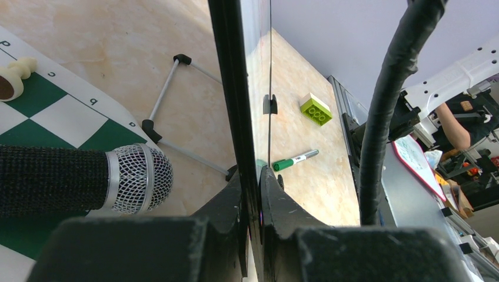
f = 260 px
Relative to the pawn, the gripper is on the right.
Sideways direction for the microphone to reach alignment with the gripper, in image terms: right.
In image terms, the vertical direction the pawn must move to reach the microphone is down.
